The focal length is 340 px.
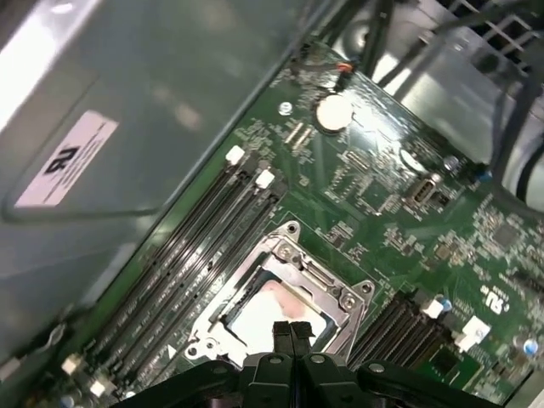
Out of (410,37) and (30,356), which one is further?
(410,37)

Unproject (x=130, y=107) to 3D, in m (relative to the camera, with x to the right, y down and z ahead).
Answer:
(-0.040, -0.029, 0.096)

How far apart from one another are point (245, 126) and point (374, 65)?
0.088 metres

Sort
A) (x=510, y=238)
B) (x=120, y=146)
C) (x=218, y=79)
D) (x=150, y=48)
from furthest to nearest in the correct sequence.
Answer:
(x=510, y=238) > (x=218, y=79) > (x=120, y=146) > (x=150, y=48)

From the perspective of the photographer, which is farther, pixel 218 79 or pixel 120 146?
pixel 218 79

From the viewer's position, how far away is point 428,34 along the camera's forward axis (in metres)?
0.204

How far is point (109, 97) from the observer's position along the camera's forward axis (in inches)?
3.31

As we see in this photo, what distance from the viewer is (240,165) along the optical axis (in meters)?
0.192

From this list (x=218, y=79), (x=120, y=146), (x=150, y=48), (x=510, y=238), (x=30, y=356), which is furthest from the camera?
(x=510, y=238)

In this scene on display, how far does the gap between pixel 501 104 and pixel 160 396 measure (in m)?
0.238

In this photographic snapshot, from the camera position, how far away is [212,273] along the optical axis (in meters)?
0.197

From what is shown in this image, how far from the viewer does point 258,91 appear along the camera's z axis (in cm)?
19.3

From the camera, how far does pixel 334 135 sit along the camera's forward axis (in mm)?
196

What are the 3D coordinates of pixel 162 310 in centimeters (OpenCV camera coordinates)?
(-6.3, 6.1, 19.8)

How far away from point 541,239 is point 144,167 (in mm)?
220

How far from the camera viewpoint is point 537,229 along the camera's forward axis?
195 mm

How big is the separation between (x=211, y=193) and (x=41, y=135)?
124 millimetres

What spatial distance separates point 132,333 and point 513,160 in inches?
10.05

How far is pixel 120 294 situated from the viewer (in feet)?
0.652

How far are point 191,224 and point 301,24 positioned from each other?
121 mm

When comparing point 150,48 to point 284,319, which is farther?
point 284,319

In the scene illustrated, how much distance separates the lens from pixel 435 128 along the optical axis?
0.682ft

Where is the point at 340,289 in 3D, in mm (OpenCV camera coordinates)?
(41, 47, 194)
